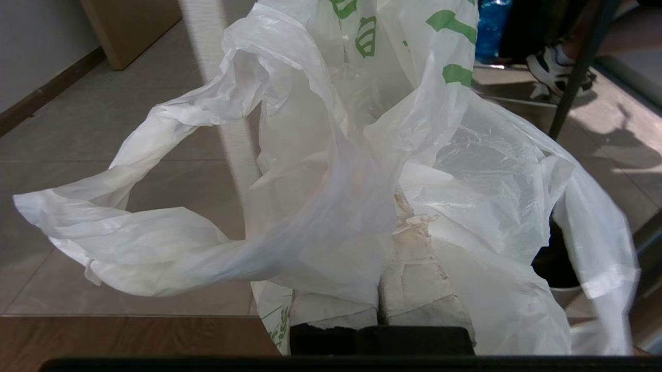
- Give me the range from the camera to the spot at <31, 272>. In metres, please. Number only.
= 0.90
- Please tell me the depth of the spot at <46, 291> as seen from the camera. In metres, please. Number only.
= 0.86
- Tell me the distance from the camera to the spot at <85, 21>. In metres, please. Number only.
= 1.86
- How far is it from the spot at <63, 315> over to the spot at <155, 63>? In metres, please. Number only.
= 1.58
